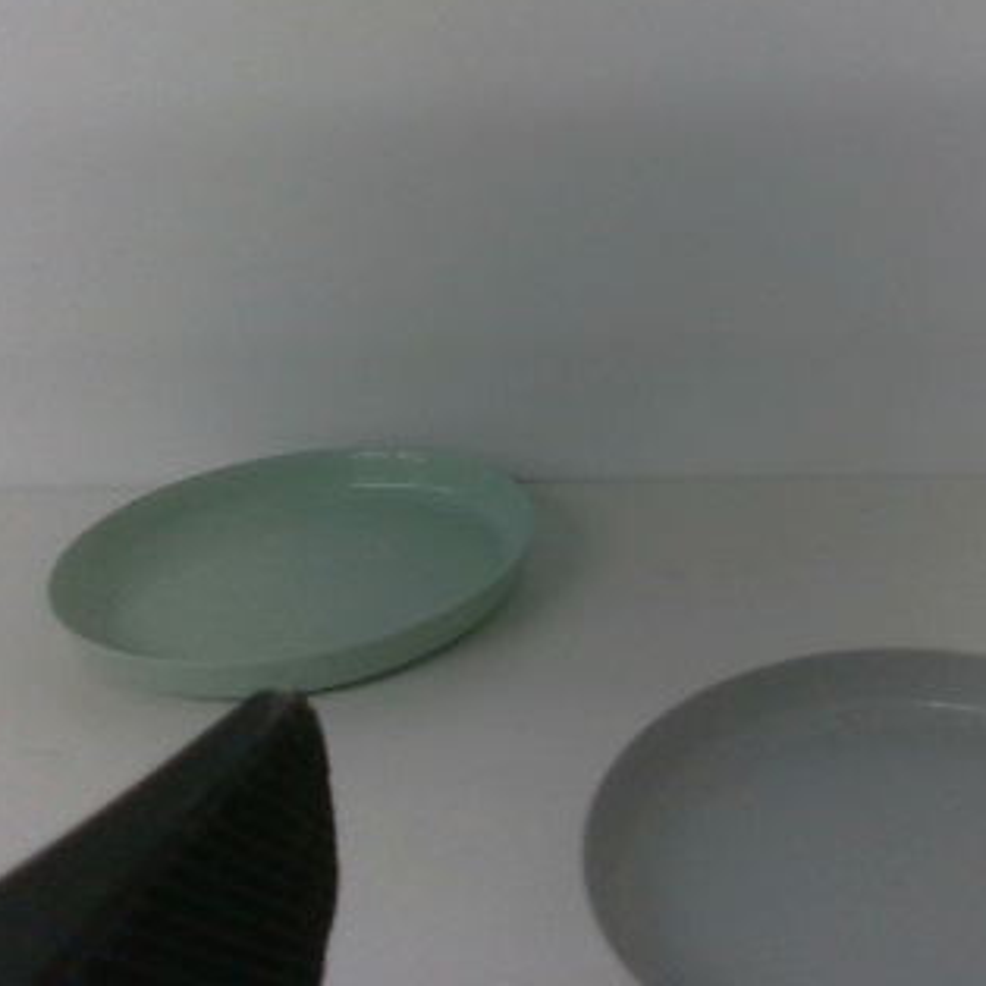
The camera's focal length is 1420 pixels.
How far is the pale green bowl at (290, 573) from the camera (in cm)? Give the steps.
Real span: about 17.8 cm
Edges: (50, 594), (523, 551)
Span in the image = sqrt((523 - 50)^2 + (594 - 551)^2) = 475 px
Distance from the camera = focal length * real span / span in the image = 1420 * 17.8 / 475 = 53.2 cm
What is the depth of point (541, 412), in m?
0.664
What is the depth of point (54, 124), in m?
0.620
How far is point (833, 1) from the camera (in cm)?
58.3
